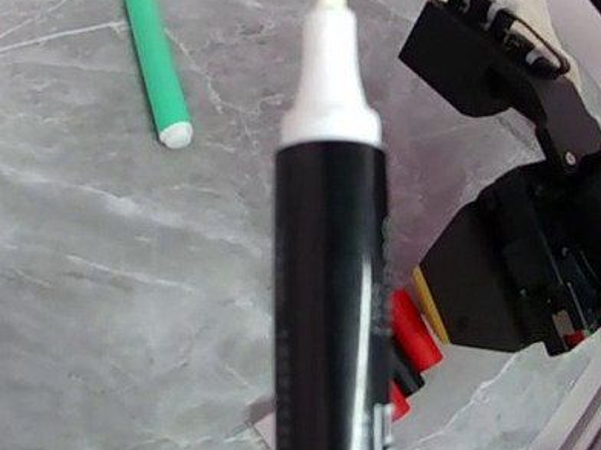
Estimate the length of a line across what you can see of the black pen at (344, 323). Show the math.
Actual size ≈ 1.3 cm
Opposite edges: (275, 323), (388, 323)
Size in pixels = 388 - 275 = 113 px
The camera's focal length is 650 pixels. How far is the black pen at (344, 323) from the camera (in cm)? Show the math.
Distance = focal length · actual size / size in pixels = 650 · 1.3 / 113 = 7.5 cm
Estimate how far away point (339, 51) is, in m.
0.08
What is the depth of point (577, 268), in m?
0.21
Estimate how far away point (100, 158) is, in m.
0.26
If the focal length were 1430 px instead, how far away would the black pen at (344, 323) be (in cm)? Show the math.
Distance = focal length · actual size / size in pixels = 1430 · 1.3 / 113 = 16.5 cm
